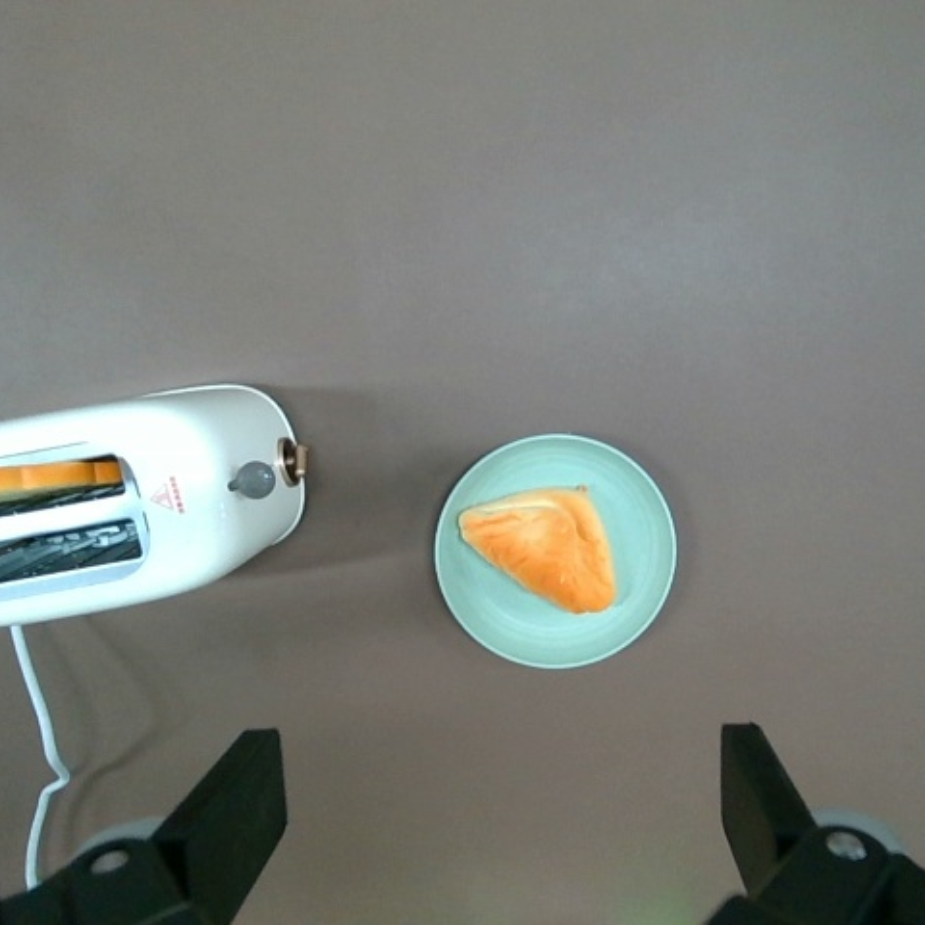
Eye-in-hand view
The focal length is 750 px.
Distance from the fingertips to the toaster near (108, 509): 0.415 m.
